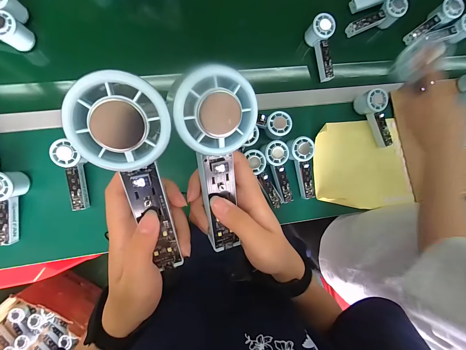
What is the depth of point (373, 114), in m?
0.579
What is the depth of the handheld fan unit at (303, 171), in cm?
57.4
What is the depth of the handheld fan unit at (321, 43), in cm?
59.3
